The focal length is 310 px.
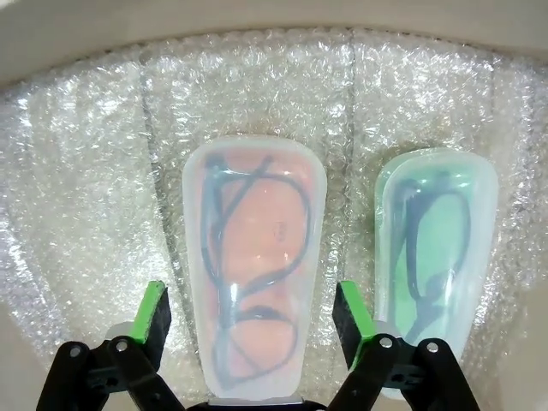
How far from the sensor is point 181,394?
0.678ft

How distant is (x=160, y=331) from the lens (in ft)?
0.390

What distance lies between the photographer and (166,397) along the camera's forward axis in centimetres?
7.3

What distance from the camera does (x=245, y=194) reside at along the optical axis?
5.77 inches

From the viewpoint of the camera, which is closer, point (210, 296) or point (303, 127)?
point (303, 127)

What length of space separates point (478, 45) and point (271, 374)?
0.761 feet

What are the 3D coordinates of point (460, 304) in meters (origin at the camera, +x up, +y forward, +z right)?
(-0.053, 0.150, 0.106)

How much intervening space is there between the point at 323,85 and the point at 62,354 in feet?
0.485

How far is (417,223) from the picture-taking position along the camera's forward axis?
13.2 centimetres

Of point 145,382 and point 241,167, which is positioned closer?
point 145,382

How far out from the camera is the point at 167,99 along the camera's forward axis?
130 millimetres

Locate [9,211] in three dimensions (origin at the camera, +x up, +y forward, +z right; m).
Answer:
(0.000, 0.150, -0.174)

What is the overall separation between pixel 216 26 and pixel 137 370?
125 millimetres

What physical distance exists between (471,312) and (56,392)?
0.682 feet

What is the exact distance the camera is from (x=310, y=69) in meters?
0.124

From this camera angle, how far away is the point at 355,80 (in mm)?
125

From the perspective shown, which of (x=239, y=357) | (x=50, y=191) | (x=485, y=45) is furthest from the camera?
(x=239, y=357)

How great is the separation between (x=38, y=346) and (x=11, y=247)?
0.080 metres

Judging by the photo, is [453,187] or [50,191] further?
[50,191]

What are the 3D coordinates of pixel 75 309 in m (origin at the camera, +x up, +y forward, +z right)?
(-0.068, 0.177, -0.138)

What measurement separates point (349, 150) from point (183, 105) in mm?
79

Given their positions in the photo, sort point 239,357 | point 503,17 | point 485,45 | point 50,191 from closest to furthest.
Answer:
point 503,17 < point 485,45 < point 50,191 < point 239,357

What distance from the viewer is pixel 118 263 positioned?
163mm
